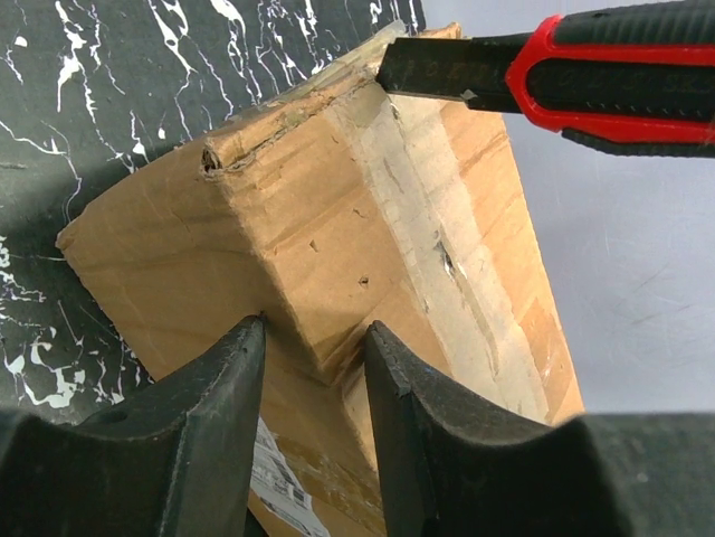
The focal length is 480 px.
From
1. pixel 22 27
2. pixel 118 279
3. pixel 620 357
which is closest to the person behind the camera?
pixel 118 279

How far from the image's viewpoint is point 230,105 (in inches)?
14.22

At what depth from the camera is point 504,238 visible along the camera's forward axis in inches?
8.27

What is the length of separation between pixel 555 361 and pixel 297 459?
5.37 inches

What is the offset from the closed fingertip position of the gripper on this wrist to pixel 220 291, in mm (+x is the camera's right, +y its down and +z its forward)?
(-29, -12, 1)

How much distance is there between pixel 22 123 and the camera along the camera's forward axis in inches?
9.81

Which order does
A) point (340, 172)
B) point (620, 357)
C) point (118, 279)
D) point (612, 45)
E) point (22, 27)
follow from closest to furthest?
1. point (612, 45)
2. point (340, 172)
3. point (118, 279)
4. point (22, 27)
5. point (620, 357)

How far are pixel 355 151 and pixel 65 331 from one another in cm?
21.5

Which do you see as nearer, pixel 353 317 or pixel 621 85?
pixel 621 85

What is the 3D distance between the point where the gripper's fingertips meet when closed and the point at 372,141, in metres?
0.062

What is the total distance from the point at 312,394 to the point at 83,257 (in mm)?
155

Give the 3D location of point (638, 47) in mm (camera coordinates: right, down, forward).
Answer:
(62, -49, 112)

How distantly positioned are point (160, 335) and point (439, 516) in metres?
0.181

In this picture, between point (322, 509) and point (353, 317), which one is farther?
point (322, 509)

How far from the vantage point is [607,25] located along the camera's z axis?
11.4 centimetres

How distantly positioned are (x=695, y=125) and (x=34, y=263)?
0.289 meters

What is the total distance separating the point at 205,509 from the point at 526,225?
0.190 m

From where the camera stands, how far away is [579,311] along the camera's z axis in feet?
2.116

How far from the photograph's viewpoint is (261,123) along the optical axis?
4.86 inches

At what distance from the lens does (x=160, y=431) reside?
0.204ft

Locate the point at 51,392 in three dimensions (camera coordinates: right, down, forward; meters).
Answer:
(-0.171, 0.069, 0.255)

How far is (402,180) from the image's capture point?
0.532 ft

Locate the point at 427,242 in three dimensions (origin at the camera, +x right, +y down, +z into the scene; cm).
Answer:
(2.4, -0.9, 17.2)

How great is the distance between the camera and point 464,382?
0.188 m

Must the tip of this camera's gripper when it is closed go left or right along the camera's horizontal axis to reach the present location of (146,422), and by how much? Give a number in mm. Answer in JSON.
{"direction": "left", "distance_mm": 17}

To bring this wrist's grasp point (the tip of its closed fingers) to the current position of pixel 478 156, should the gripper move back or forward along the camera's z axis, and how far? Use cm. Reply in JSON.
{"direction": "forward", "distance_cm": 4.7}

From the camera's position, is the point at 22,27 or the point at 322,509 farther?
the point at 22,27
